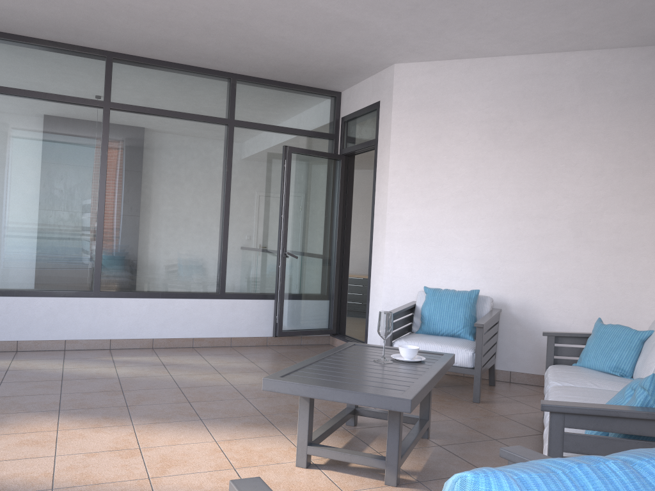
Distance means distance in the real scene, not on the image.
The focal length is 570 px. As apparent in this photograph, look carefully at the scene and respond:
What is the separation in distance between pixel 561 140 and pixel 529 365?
77.4 inches

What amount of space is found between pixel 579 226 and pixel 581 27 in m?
1.60

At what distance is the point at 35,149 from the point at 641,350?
5.21m

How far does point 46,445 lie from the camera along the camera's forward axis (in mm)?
2932

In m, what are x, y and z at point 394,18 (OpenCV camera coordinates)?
(0.52, -1.76, 4.39)

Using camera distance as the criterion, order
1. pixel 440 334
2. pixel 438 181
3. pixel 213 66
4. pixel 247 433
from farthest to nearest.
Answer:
1. pixel 213 66
2. pixel 438 181
3. pixel 440 334
4. pixel 247 433

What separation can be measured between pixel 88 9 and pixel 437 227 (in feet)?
11.4

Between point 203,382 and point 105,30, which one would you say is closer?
point 203,382

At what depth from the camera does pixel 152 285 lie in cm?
574

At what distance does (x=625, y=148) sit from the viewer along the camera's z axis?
186 inches

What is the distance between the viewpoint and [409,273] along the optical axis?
17.5 ft

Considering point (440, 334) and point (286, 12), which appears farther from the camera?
point (440, 334)

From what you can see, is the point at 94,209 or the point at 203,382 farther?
the point at 94,209

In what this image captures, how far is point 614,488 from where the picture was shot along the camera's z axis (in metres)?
0.81

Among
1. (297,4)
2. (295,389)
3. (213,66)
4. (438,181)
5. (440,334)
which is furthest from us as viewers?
(213,66)

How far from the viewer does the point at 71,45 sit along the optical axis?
5.38 metres

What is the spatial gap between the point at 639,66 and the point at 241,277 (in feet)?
13.8

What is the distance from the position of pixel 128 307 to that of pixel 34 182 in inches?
57.2

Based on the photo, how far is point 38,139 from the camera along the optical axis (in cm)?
530

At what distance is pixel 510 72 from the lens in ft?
16.6

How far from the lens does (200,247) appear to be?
19.4 ft

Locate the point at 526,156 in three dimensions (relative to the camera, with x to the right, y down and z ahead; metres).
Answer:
(1.75, -0.79, 4.99)

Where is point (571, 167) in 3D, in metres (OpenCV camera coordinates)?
(2.09, -0.67, 4.86)
